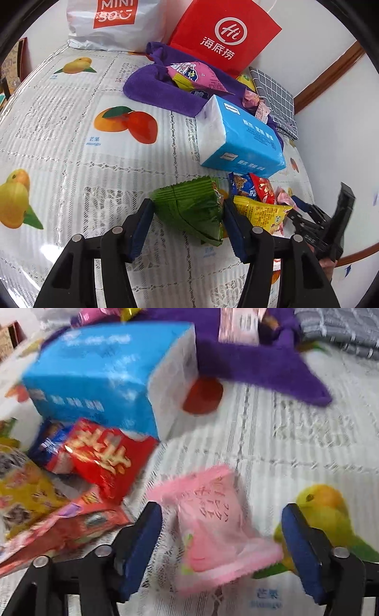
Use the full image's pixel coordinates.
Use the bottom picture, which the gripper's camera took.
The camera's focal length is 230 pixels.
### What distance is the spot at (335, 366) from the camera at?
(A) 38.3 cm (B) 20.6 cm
(B) 20.6 cm

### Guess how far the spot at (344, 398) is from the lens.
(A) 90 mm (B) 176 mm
(B) 176 mm

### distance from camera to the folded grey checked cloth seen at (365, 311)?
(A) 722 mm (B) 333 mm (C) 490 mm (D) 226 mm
(D) 226 mm

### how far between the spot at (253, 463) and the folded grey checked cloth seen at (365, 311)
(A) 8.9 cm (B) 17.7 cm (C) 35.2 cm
(C) 35.2 cm

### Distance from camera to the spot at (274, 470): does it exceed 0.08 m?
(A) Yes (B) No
(A) Yes

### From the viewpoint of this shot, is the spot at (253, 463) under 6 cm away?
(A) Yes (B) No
(B) No

